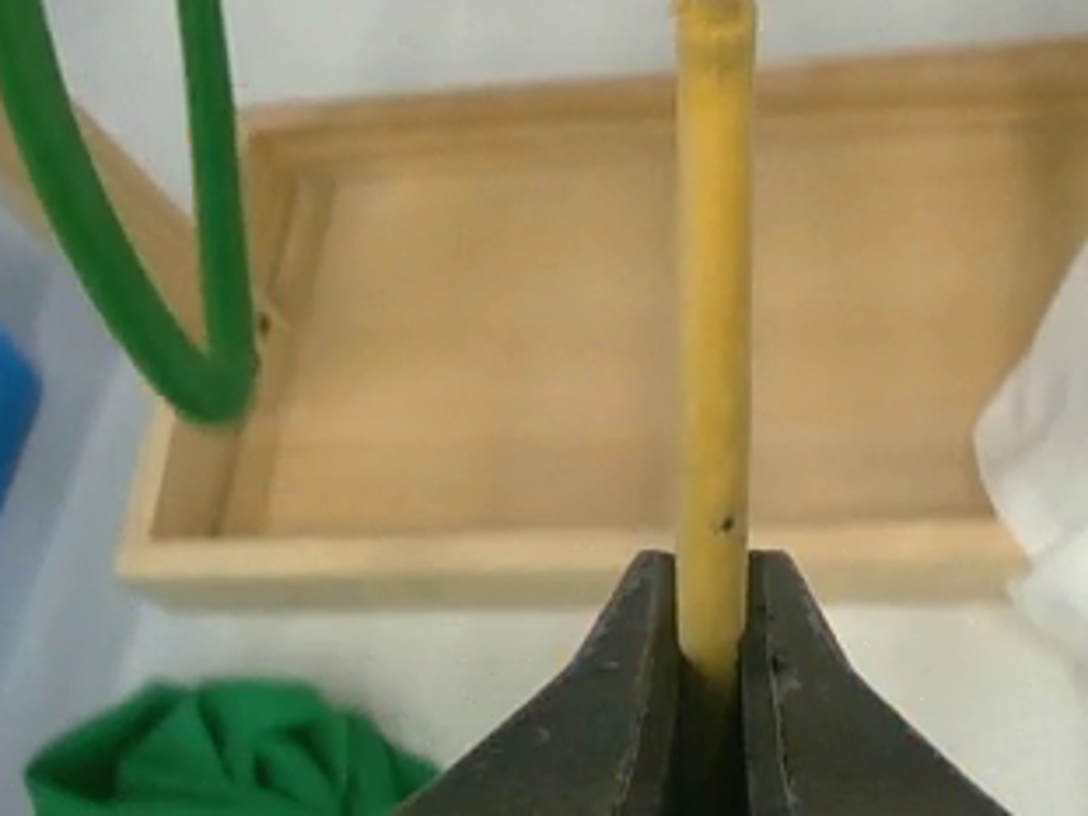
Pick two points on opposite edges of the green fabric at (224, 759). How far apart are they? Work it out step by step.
Real size ≈ 14.4 cm
Opposite edges: (33, 759), (425, 759)
Apparent size = 425 - 33 = 392 px
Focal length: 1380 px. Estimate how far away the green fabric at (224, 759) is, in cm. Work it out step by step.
Depth = focal length * real size / apparent size = 1380 * 14.4 / 392 = 50.7 cm
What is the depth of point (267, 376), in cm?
63.3
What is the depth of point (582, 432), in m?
0.602
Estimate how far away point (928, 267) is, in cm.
60.8
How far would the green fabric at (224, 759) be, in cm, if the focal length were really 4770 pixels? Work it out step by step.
Depth = focal length * real size / apparent size = 4770 * 14.4 / 392 = 175.2 cm
